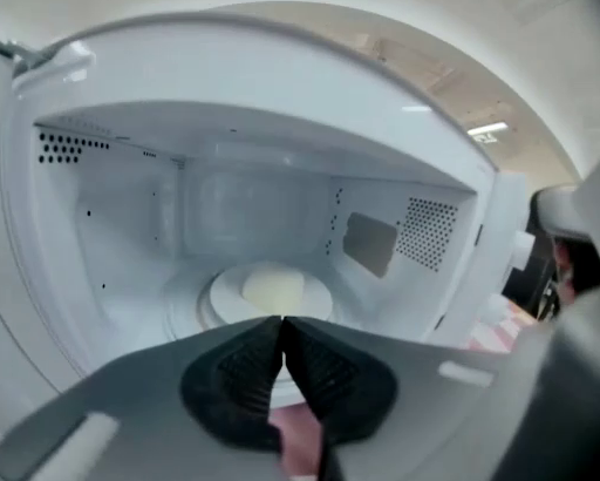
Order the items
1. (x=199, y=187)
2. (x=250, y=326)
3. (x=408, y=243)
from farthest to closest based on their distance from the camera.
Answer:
(x=199, y=187), (x=408, y=243), (x=250, y=326)

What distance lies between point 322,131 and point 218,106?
0.046m

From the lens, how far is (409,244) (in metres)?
0.195

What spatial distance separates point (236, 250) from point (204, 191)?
12.7 centimetres

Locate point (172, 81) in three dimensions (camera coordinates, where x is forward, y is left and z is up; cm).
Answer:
(3.7, 4.1, 5.4)

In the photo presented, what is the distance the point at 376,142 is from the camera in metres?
0.072

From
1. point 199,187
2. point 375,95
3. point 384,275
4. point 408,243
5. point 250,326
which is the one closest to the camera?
point 375,95

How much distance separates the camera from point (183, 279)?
22.5 cm

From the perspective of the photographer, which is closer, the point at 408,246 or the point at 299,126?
the point at 299,126

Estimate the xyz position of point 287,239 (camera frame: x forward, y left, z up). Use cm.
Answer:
(36.2, 2.5, 0.1)

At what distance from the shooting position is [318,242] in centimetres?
38.6

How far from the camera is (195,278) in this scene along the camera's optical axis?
23.7cm

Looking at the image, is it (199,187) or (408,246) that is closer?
(408,246)

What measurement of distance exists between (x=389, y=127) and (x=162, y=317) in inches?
10.09

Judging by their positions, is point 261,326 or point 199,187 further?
point 199,187

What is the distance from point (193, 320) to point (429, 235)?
0.898 ft

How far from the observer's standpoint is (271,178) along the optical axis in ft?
1.026

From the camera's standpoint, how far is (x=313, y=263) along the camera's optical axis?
1.157 feet

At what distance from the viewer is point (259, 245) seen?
1.130 feet

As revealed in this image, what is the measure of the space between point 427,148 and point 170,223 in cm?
32.4

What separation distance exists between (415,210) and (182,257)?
1.164 feet

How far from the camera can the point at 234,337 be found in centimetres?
7.3

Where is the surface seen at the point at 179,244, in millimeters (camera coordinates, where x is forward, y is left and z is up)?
(268, 210, -10)
